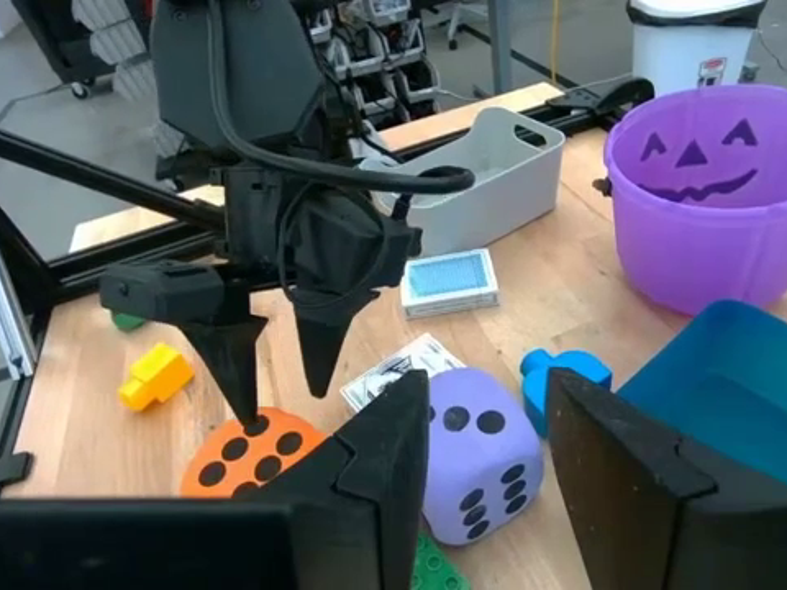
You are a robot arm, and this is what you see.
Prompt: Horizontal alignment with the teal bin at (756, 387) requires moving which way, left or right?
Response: right

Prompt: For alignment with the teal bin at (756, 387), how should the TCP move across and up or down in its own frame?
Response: 0.228 metres right; 0.143 metres down

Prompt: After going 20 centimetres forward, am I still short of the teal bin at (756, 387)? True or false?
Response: true

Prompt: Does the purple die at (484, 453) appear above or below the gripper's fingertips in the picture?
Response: below

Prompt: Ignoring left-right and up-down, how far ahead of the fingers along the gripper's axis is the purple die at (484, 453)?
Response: 0.155 metres

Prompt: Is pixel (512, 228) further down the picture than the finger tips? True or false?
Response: false

